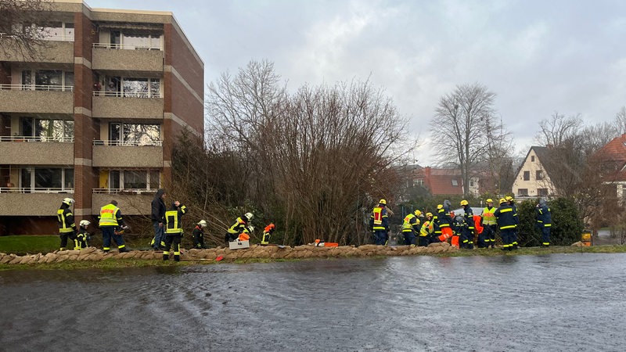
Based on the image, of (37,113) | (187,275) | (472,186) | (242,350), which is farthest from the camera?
(472,186)

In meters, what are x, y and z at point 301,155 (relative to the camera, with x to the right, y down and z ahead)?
(-0.40, -0.74, 17.59)

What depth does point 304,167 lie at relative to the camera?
1747 centimetres

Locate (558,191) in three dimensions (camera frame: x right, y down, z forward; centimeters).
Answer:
(1414, 88, 2847)

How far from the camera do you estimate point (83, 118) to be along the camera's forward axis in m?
27.1

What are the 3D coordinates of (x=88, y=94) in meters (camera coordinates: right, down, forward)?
(-12.53, -4.57, 27.59)

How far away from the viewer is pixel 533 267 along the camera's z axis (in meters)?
12.0

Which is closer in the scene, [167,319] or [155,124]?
[167,319]

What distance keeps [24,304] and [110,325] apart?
2.58 metres

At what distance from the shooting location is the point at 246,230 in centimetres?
1667

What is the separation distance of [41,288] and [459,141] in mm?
50049

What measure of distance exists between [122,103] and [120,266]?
17.2 m

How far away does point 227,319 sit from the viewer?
6.79 meters

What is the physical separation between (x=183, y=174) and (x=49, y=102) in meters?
9.98

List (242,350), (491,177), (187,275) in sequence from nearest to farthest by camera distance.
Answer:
(242,350) → (187,275) → (491,177)

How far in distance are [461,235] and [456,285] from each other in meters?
9.55

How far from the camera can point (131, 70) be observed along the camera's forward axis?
2817 cm

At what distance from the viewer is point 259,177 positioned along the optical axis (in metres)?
21.8

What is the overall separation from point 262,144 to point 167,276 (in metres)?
8.95

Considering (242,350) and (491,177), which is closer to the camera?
(242,350)

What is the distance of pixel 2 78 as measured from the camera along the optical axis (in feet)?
88.9

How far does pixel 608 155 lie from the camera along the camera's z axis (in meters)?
32.9

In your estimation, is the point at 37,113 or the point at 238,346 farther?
the point at 37,113
